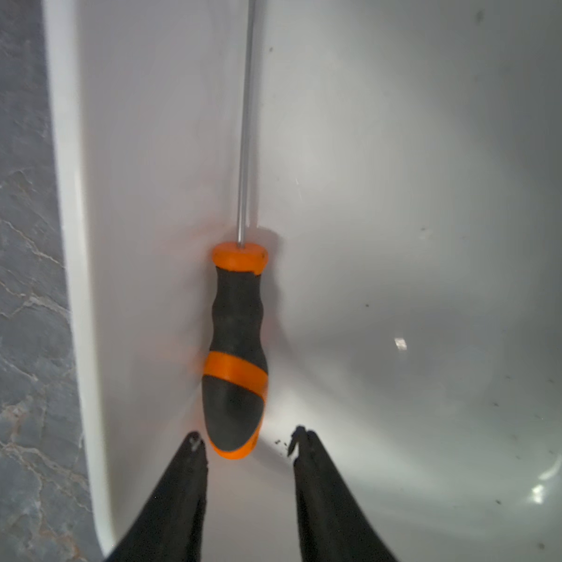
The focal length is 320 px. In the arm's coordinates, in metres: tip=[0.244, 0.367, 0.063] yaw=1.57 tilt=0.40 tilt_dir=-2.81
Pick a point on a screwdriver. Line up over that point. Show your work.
Screwdriver: pixel (234, 379)
Spot straight below the gripper: (257, 410)
Error right in the picture: about -0.008 m
Error up in the picture: about 0.012 m
Picture right, in the arm's axes = (cos(yaw), sin(yaw)) = (cos(1.57), sin(1.57)) = (0.001, 1.000)
Picture up, in the arm's axes = (-sin(yaw), cos(yaw)) = (-1.000, 0.001)
Move = error right * picture right + error up * picture up = -0.008 * (0.001, 1.000) + 0.012 * (-1.000, 0.001) = (-0.012, -0.008) m
New position = tip + move = (0.244, 0.367) + (-0.012, -0.008) = (0.232, 0.359) m
Distance to move = sqrt((-0.012)^2 + (-0.008)^2) = 0.014 m
Lined up before moving (within 0.02 m)? 0.014 < 0.02, so yes
